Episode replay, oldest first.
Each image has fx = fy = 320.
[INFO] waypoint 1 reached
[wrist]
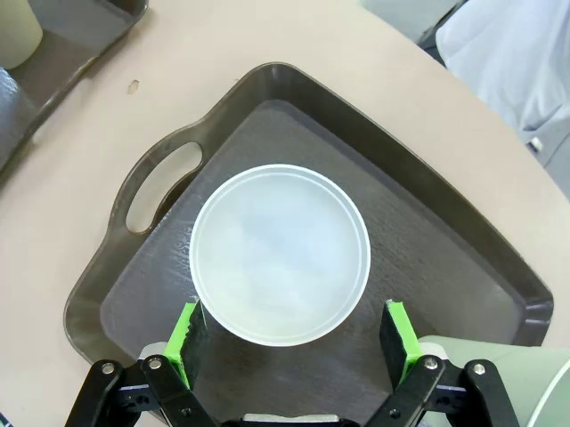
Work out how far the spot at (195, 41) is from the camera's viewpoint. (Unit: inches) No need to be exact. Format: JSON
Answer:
{"answer_in": 11}
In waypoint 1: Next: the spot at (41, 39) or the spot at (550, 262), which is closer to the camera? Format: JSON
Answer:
{"answer": "spot at (41, 39)"}
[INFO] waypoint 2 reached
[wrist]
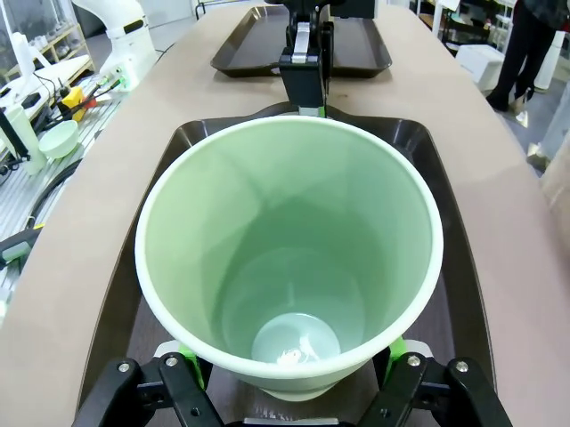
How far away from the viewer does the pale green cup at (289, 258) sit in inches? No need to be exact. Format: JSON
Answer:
{"answer_in": 7}
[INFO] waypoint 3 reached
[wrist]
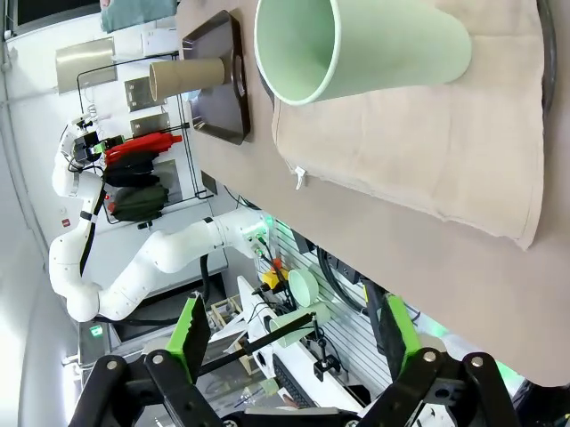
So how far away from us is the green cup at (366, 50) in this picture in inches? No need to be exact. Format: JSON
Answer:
{"answer_in": 6}
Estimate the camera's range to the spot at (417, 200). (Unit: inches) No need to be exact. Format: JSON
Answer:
{"answer_in": 12}
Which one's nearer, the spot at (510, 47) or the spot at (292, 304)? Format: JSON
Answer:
{"answer": "spot at (510, 47)"}
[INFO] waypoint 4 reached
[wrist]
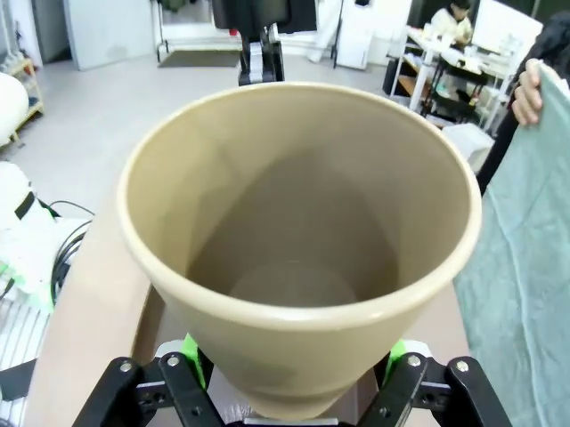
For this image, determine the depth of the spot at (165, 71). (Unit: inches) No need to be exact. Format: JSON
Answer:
{"answer_in": 121}
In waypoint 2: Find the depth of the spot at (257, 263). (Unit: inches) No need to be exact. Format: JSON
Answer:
{"answer_in": 6}
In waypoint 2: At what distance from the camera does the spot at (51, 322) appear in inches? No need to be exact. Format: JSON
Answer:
{"answer_in": 9}
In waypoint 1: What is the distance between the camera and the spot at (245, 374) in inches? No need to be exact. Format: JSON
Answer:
{"answer_in": 9}
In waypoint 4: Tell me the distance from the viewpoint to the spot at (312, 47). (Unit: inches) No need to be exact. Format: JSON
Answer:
{"answer_in": 132}
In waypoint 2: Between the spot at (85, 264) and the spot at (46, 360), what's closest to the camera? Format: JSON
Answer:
{"answer": "spot at (46, 360)"}
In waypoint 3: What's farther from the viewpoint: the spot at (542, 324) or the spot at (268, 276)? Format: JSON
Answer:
{"answer": "spot at (268, 276)"}
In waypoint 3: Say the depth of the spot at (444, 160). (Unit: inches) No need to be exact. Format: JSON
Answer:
{"answer_in": 11}
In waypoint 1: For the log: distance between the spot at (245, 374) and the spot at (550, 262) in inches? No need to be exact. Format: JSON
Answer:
{"answer_in": 14}
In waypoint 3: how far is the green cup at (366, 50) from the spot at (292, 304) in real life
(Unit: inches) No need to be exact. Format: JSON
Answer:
{"answer_in": 37}
